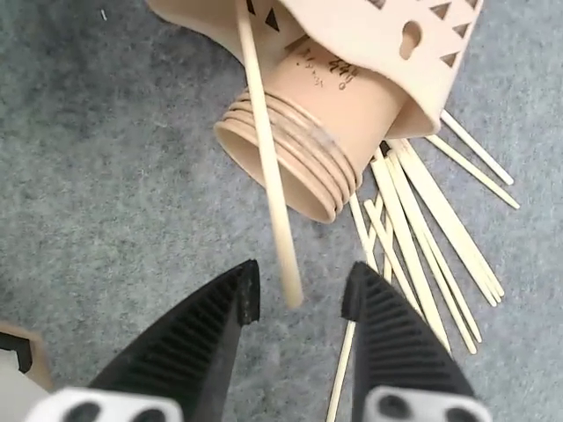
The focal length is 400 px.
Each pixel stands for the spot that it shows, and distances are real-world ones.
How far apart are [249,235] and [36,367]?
131mm

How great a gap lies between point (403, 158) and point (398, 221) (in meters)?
0.05

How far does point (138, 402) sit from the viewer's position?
0.07 m

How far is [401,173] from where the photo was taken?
0.29 metres

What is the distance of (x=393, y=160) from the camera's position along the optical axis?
0.29m

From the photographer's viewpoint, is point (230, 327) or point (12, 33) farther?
point (12, 33)

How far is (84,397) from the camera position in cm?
7.1

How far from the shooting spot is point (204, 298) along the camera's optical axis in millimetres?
110

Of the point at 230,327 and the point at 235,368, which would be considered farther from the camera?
the point at 235,368

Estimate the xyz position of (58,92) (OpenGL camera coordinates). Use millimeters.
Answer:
(-107, 56, -195)

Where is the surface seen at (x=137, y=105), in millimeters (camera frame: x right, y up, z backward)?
(-74, 54, -211)

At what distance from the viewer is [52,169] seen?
0.20 metres

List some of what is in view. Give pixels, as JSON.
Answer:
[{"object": "single chopstick", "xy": [265, 158]}]

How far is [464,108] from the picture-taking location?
31.7 cm

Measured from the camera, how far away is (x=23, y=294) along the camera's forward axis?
0.20 meters

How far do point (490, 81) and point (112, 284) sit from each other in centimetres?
32.0

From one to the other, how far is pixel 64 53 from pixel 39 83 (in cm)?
1.9

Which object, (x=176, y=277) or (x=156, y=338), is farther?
(x=176, y=277)
